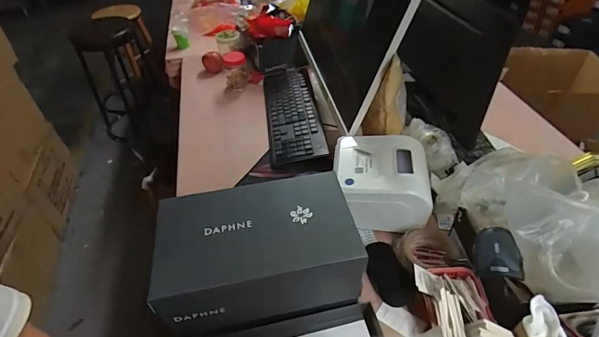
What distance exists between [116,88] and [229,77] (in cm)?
112.0

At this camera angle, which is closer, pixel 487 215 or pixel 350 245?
pixel 350 245

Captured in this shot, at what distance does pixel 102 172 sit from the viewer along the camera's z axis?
176.1 centimetres

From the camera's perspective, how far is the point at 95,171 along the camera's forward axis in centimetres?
178.6

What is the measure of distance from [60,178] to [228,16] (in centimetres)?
101.9

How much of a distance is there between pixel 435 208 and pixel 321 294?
34.8cm

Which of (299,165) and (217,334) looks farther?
(299,165)

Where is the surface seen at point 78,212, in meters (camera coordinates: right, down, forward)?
(-0.956, 0.189, 1.569)

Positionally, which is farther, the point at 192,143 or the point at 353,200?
the point at 192,143

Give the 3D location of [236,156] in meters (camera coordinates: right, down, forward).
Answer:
(-0.184, -0.036, 1.062)

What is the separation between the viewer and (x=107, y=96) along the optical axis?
6.316 feet

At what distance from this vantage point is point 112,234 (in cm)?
151.8

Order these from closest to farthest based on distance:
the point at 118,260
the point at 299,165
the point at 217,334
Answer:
the point at 217,334 → the point at 299,165 → the point at 118,260

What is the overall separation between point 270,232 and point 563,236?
404 mm

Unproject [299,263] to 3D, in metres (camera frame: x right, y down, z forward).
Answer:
(0.001, 0.132, 0.503)

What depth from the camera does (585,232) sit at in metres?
0.46

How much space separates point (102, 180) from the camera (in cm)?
175.2

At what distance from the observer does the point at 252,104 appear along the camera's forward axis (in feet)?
3.63

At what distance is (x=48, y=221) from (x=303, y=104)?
1173 mm

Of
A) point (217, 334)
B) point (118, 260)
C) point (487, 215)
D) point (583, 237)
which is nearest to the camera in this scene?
point (583, 237)

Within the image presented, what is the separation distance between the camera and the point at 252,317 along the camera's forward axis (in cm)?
56.9

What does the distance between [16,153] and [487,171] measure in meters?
1.61

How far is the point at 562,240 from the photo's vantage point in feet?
1.57
